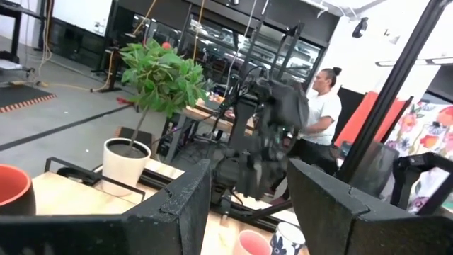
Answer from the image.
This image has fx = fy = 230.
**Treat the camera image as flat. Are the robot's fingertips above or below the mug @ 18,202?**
Above.

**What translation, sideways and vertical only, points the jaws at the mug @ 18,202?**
Left by 23.6 cm; down by 10.1 cm.

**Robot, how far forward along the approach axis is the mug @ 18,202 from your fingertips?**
10.4 cm.

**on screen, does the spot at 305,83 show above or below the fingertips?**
Above.

